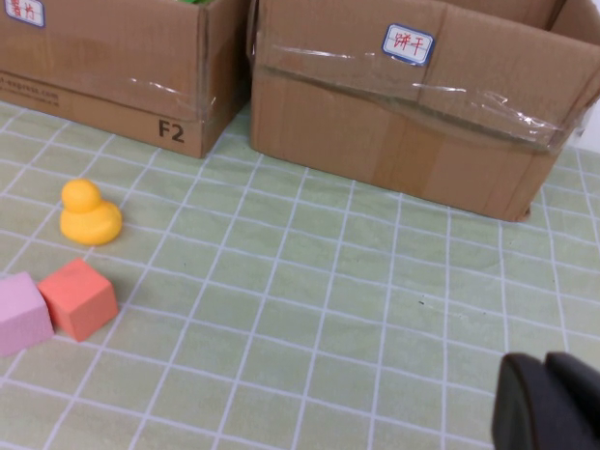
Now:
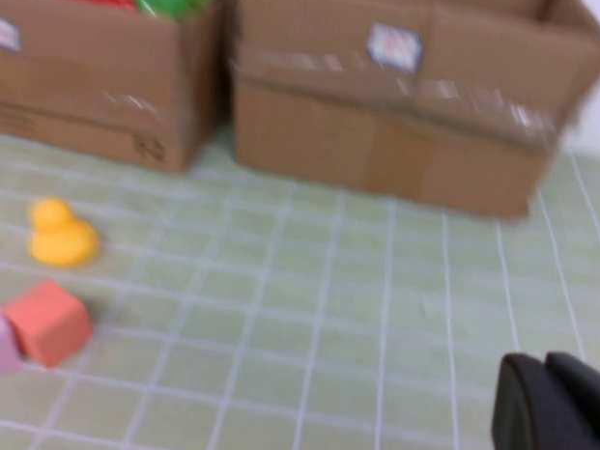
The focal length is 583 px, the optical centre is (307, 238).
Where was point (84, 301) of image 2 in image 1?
[111, 280]
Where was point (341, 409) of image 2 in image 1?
[341, 394]
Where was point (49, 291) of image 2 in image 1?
[80, 272]
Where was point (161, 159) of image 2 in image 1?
[181, 143]
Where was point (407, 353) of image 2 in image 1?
[404, 345]
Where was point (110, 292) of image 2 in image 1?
[133, 272]
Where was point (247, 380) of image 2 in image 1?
[257, 363]
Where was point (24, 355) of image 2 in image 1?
[56, 328]
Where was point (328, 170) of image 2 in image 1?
[340, 162]
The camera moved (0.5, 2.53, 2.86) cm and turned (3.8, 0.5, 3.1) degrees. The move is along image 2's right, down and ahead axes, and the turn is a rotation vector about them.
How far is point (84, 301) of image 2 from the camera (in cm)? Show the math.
Match in image 1: (111, 280)
Lens distortion: small
With the camera's turn undone = (111, 280) rotated by (-3.8, -0.5, -3.1) degrees = (107, 330)
Parallax in y = 330 - 301 = 29 px
Pixels from centre = 330 - 238 = 92 px
Depth = (focal length × move down - pixels from centre × move ahead) / parallax = (583 × 2.53 - 92 × 2.86) / 29 = (1474.99 - 263.12) / 29 = 1211.87 / 29 = 41.8 cm
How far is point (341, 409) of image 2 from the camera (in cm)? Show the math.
Match in image 1: (341, 394)
Lens distortion: small
With the camera's turn undone = (341, 394) rotated by (-3.8, -0.5, -3.1) degrees = (346, 434)
Parallax in y = 434 - 409 = 25 px
Pixels from centre = 434 - 238 = 196 px
Depth = (focal length × move down - pixels from centre × move ahead) / parallax = (583 × 2.53 - 196 × 2.86) / 25 = (1474.99 - 560.56) / 25 = 914.43 / 25 = 36.6 cm
